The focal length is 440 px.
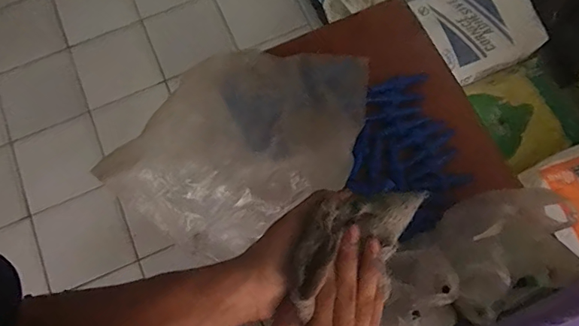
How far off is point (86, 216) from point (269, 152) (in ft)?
3.647

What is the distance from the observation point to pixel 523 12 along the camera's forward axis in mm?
1301

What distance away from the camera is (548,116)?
1246 millimetres

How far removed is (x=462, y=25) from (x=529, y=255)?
851 millimetres

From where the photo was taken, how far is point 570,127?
138.1 cm

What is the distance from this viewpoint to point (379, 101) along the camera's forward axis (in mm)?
822

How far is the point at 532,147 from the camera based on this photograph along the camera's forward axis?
124.5cm

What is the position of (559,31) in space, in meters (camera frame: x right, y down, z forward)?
(0.838, -0.409, 1.372)

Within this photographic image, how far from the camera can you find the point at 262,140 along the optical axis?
0.637m

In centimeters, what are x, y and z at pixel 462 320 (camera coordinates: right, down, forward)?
(23.9, 21.8, 61.2)

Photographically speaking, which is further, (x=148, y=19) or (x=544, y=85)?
(x=148, y=19)

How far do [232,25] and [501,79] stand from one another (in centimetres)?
111.2

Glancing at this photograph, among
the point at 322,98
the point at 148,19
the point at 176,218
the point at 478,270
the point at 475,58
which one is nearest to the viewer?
the point at 478,270

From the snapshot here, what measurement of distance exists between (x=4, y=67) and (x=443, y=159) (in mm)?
1712

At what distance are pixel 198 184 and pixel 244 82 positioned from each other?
0.172 metres

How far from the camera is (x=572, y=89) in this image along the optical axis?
1.398 metres

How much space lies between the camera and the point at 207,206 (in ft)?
2.002

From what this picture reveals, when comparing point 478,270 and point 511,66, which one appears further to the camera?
point 511,66

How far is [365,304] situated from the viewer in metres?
0.354

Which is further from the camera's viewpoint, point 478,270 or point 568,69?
point 568,69

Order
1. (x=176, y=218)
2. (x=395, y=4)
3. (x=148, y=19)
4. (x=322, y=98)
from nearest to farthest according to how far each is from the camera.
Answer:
(x=176, y=218) < (x=322, y=98) < (x=395, y=4) < (x=148, y=19)

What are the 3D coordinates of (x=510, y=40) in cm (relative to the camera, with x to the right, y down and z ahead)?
(64.3, -35.6, 129.1)

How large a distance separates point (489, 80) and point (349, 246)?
3.807ft
